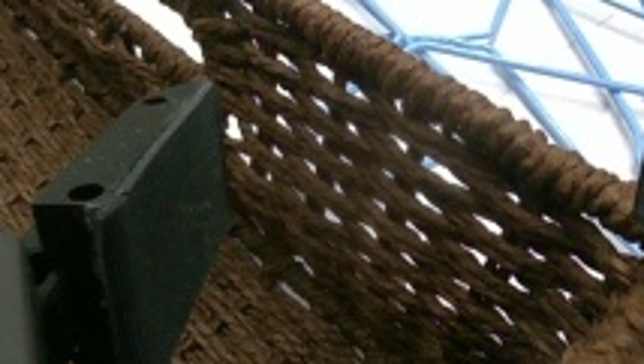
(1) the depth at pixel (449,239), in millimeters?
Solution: 148
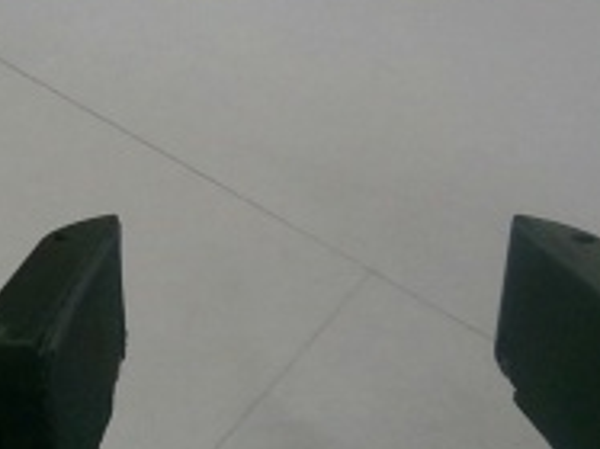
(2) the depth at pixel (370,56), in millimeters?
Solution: 236
